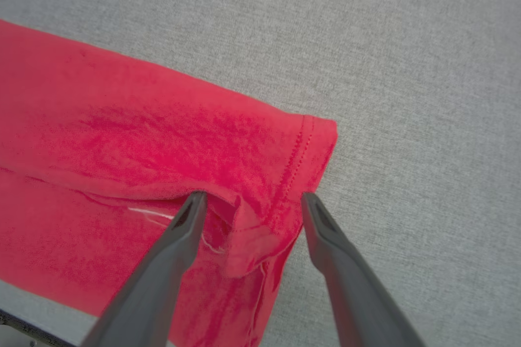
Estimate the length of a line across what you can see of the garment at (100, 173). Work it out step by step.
Actual size: about 14.3 cm
Opposite edges: (60, 302), (137, 60)
Size in the image = sqrt((137 - 60)^2 + (302 - 60)^2) = 254 px
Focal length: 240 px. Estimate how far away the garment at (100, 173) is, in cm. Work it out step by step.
Depth = focal length * actual size / size in the image = 240 * 14.3 / 254 = 13.5 cm
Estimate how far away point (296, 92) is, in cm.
14.5
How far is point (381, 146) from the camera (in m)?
0.141
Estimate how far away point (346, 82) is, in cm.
14.6
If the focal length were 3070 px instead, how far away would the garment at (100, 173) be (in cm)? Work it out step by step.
Depth = focal length * actual size / size in the image = 3070 * 14.3 / 254 = 172.8 cm
